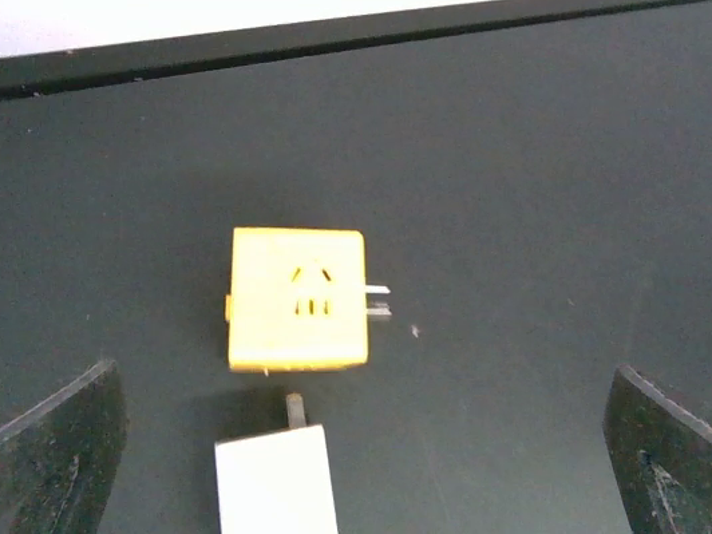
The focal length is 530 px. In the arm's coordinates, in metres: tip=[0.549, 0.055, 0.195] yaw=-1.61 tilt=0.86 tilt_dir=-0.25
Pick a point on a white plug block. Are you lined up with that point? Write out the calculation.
White plug block: pixel (277, 479)
Going straight down, the gripper lands at: (284, 416)
Error right in the image ≈ -0.002 m
Error up in the image ≈ -0.026 m
Image right, in the arm's axes = (cos(yaw), sin(yaw)) = (cos(-1.61), sin(-1.61)) = (-0.039, -0.999)
Image up, in the arm's axes = (-sin(yaw), cos(yaw)) = (0.999, -0.039)
Move = error right × image right + error up × image up = -0.002 × (-0.039, -0.999) + (-0.026) × (0.999, -0.039) = (-0.026, 0.003) m
Target = tip + move = (0.549, 0.055) + (-0.026, 0.003) = (0.523, 0.058) m
Distance to move = √((-0.026)² + 0.003²) = 0.026 m
Lined up (within 0.02 m)? 0.026 ≥ 0.02, so no
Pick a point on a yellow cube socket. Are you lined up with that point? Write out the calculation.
Yellow cube socket: pixel (297, 299)
Going straight down, the gripper lands at: (284, 416)
Error right in the image ≈ -0.001 m
Error up in the image ≈ 0.047 m
Image right, in the arm's axes = (cos(yaw), sin(yaw)) = (cos(-1.61), sin(-1.61)) = (-0.039, -0.999)
Image up, in the arm's axes = (-sin(yaw), cos(yaw)) = (0.999, -0.039)
Move = error right × image right + error up × image up = -0.001 × (-0.039, -0.999) + 0.047 × (0.999, -0.039) = (0.047, -0.001) m
Target = tip + move = (0.549, 0.055) + (0.047, -0.001) = (0.596, 0.054) m
Distance to move = √(0.047² + (-0.001)²) = 0.047 m
Lined up (within 0.02 m)? 0.047 ≥ 0.02, so no
